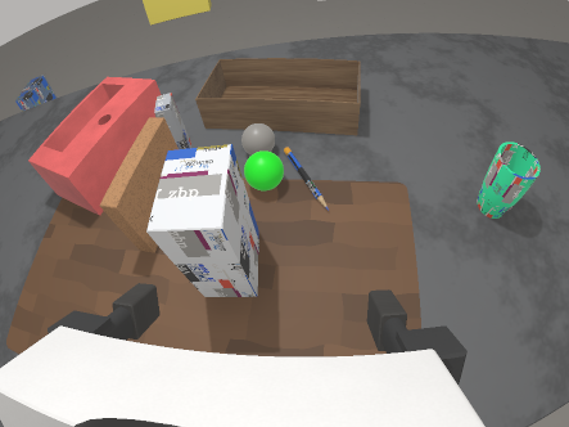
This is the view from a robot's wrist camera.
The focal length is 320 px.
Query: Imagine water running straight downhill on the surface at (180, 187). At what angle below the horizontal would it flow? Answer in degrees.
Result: 0 deg.
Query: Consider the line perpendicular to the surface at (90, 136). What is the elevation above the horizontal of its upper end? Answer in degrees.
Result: 89 deg.
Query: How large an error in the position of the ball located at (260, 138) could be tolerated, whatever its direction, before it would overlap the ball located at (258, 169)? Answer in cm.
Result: 1.0 centimeters.
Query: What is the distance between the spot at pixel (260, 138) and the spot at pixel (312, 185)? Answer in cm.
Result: 8.0 centimeters.
